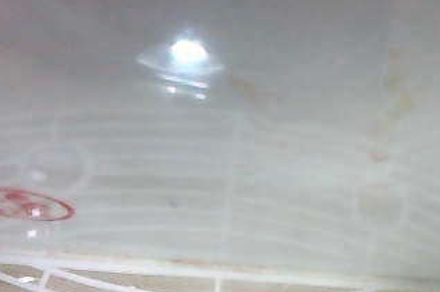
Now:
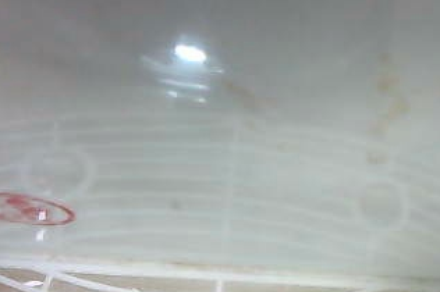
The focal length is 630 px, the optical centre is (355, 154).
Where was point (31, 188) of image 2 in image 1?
[30, 183]
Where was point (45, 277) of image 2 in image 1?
[42, 273]
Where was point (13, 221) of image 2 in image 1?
[11, 217]
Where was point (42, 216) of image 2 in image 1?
[40, 212]
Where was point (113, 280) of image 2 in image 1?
[111, 277]
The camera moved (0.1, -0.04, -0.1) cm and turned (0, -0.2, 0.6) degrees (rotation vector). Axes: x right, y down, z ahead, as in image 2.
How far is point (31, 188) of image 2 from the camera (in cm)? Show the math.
In image 1: (30, 183)
Lens distortion: small
Corrected for the turn = (30, 183) rotated by (0, 0.2, -0.6) degrees = (33, 186)
Disparity in x = 33 - 31 = 2 px, too small to triangulate
Depth: about 16.0 cm
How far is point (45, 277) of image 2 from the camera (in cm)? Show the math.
In image 1: (42, 273)
Lens distortion: small
Corrected for the turn = (42, 273) rotated by (0, 0.2, -0.6) degrees = (46, 276)
Disparity in x = 46 - 45 = 1 px, too small to triangulate
Depth: about 21.7 cm
